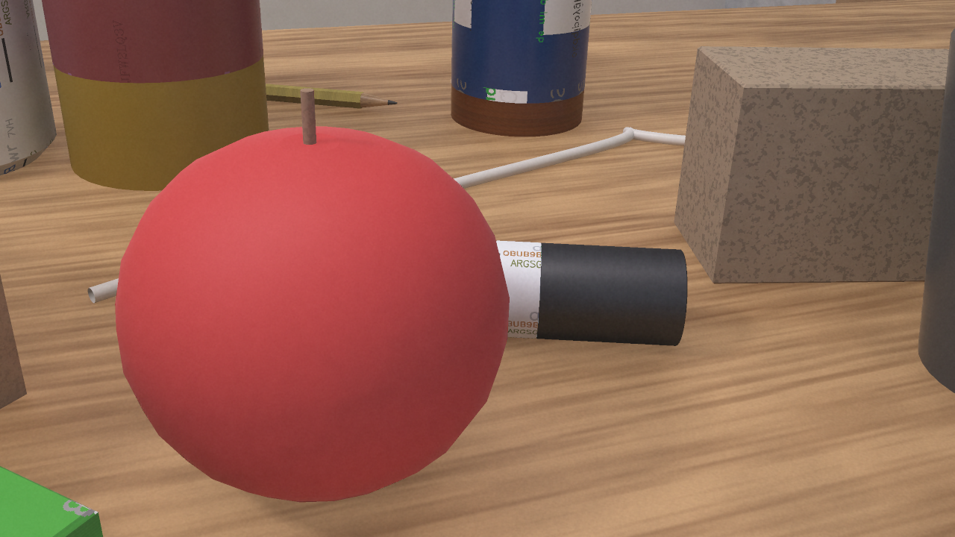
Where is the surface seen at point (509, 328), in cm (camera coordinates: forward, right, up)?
(24.7, 0.9, -1.6)

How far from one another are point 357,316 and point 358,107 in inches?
11.48

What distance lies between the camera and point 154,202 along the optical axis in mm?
180

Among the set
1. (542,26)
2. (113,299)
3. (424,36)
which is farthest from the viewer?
(424,36)

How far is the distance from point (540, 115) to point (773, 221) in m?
0.148

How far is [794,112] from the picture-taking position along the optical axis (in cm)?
26.5

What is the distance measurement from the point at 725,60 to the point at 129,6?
7.64 inches

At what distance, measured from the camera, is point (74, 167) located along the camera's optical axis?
35.4cm

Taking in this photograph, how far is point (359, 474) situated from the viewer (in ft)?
0.561

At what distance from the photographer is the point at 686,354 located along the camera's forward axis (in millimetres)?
252

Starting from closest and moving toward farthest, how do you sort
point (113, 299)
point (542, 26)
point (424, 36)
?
point (113, 299)
point (542, 26)
point (424, 36)

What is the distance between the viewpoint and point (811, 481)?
0.206 meters

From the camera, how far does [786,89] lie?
262 mm

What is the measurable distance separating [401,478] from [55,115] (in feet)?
1.018

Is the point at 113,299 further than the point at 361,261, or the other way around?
the point at 113,299

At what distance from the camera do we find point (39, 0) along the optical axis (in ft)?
8.383

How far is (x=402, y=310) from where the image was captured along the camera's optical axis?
161 millimetres

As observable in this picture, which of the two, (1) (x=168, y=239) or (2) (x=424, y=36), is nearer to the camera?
(1) (x=168, y=239)

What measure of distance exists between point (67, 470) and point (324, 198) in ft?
0.300

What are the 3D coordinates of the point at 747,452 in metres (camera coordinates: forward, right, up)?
(0.215, 0.062, -0.042)

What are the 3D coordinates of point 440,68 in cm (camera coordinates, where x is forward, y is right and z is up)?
(50.6, -2.0, 10.8)

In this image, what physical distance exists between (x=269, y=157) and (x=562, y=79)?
249 millimetres

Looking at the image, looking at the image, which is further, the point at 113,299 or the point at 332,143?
the point at 113,299
